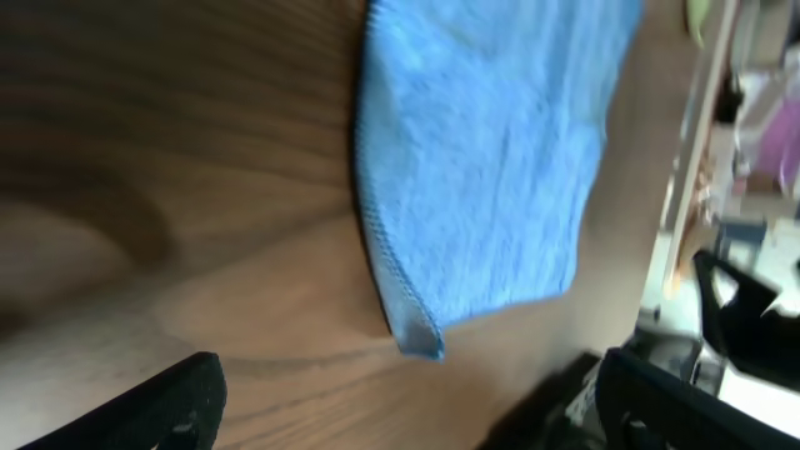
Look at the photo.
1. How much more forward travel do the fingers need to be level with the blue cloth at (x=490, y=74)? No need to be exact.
Roughly 0.16 meters.
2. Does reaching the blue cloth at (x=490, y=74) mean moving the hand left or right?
Should be right.
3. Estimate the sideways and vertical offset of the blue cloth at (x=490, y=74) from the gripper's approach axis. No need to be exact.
Move the gripper 0.05 meters to the right and 0.05 meters up.
